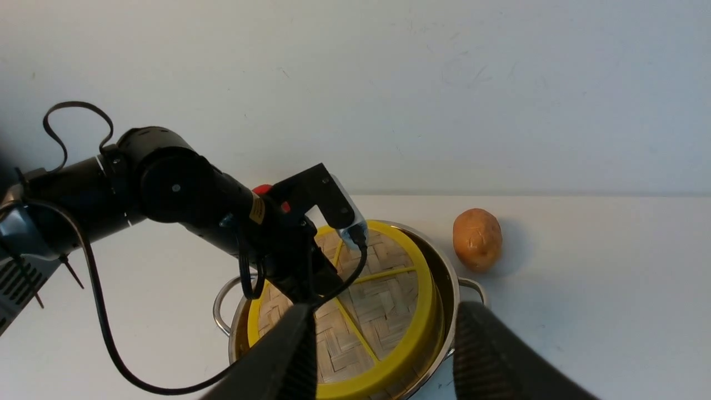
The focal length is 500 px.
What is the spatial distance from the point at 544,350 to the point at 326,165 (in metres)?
0.431

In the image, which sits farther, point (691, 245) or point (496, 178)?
point (496, 178)

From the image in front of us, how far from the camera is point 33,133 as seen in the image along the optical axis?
0.980 metres

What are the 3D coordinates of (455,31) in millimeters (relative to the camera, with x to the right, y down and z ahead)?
(102, -205, 582)

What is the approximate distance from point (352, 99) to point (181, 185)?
37.1 centimetres

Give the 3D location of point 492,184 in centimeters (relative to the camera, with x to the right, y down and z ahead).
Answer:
(18.7, -3.6, 74.5)

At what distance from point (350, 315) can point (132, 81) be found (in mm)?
527

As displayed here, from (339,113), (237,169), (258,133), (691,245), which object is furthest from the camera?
(237,169)

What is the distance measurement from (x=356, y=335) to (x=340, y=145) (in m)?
0.332

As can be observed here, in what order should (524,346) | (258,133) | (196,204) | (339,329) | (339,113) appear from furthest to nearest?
(258,133)
(339,113)
(339,329)
(196,204)
(524,346)

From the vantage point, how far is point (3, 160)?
3.598ft

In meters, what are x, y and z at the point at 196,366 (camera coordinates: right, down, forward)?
(-0.223, 0.207, 0.664)

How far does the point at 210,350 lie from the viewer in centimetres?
67.5

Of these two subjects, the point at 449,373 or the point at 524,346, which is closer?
the point at 524,346

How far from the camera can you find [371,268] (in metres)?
0.585

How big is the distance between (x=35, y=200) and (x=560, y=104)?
1.793ft

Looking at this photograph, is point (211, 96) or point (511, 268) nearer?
point (511, 268)

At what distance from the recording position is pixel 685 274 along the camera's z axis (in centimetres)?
58.0

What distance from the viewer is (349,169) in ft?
2.652

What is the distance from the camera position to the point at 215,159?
882mm

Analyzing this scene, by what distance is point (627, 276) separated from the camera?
1.967 ft

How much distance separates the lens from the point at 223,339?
2.230 ft

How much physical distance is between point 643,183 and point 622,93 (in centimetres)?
14.9
